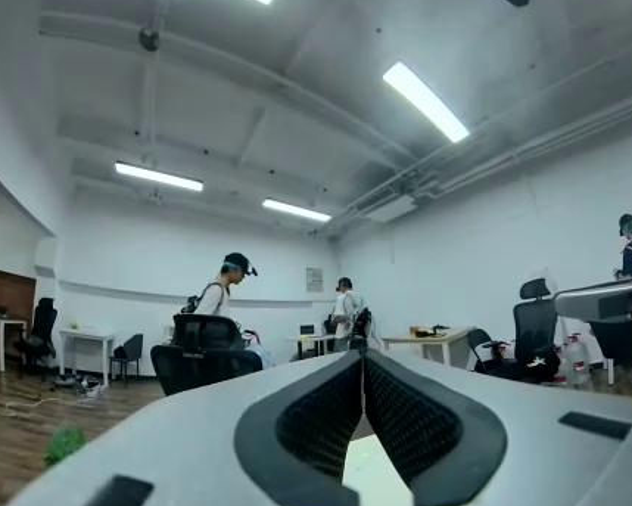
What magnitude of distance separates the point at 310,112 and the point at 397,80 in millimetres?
1287

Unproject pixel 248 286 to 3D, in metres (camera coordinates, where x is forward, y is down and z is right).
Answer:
(4.353, 0.663, -1.329)

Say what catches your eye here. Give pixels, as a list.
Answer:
- folder (373, 483)

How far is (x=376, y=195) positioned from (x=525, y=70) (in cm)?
289.5

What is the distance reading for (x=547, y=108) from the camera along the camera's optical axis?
1.68m

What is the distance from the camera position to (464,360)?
8.726 ft

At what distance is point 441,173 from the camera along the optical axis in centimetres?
298.7

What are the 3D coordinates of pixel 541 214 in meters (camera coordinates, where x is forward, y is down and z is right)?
(1.925, -0.462, 2.823)

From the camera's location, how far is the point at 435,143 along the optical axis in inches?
115.90

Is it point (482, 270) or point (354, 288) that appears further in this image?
point (354, 288)

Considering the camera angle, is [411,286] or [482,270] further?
[411,286]

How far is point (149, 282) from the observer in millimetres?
3490

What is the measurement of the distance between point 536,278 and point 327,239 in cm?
434.6

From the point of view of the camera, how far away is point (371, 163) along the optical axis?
338.7 cm

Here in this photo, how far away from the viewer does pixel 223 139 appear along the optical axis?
2923 millimetres

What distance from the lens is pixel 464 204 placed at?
9.490 feet

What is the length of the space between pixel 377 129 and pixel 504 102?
74.61 inches

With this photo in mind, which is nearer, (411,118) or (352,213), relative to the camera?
(411,118)
